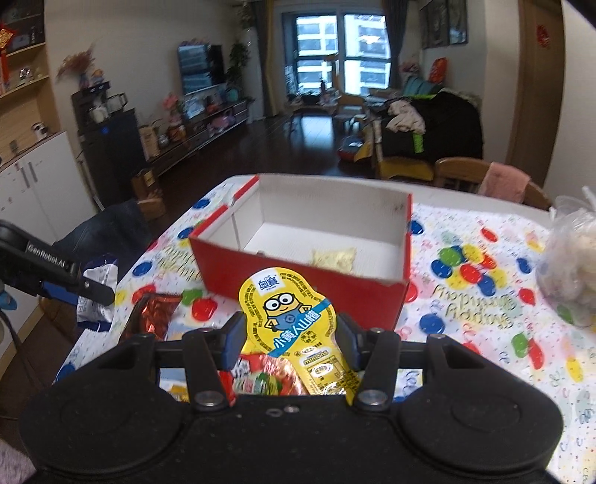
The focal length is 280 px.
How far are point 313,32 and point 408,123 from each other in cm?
367.4

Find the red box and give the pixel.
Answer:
(298, 268)

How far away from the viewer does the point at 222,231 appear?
425mm

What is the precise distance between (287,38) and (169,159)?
3.372 m

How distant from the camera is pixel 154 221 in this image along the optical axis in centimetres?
204.7

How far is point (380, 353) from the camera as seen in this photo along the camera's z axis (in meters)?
0.080

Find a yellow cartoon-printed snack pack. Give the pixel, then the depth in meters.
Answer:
(287, 317), 0.151 meters

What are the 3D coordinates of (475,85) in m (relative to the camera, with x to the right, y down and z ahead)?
(1.470, -1.357, 1.564)

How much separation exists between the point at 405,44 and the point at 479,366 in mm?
5048

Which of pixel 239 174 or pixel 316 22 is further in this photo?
pixel 316 22

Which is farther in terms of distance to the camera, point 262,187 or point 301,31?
point 301,31

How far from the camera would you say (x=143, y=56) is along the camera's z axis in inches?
83.14

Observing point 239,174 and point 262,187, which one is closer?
point 262,187

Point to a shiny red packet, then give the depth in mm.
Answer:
(154, 312), 343 mm

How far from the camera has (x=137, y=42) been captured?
1.947 metres

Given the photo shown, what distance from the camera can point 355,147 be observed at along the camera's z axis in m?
2.703

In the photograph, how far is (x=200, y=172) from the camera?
2794mm

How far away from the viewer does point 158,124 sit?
2642mm

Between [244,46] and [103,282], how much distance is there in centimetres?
477.0

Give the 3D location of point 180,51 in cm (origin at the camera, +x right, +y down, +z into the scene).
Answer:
(-141.7, -255.3, 259.1)
